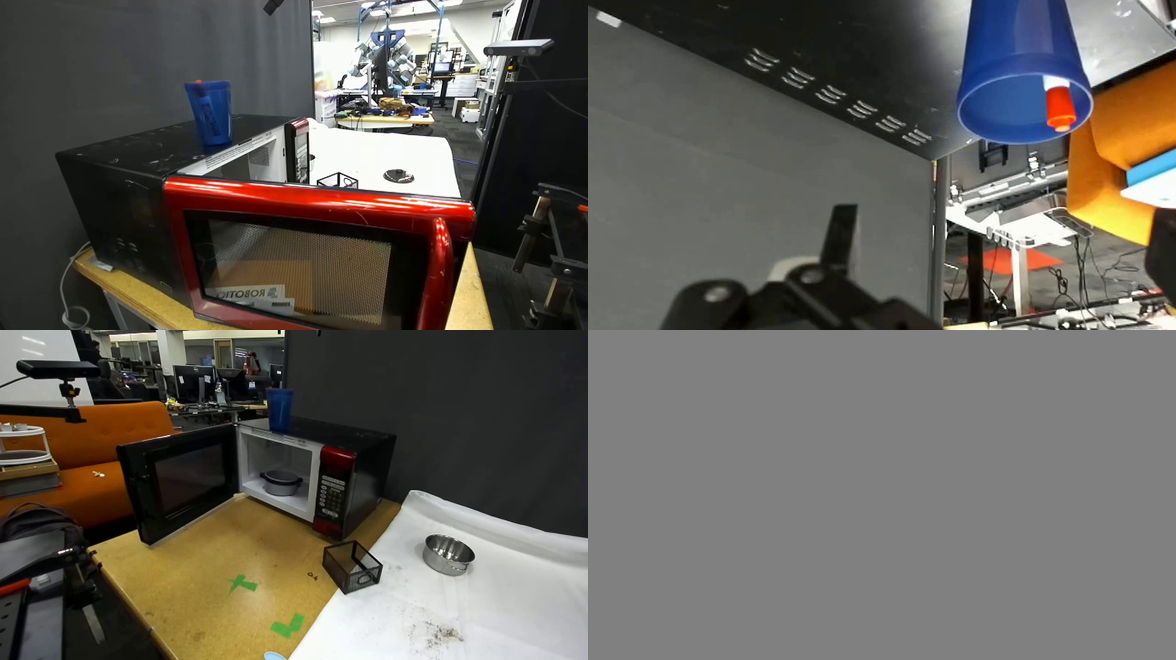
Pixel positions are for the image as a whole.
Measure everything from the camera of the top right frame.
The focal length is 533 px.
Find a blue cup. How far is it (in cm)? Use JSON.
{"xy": [1017, 24], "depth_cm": 33.4}
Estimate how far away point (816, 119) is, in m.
0.76
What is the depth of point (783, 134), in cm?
71.0
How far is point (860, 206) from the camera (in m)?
0.77
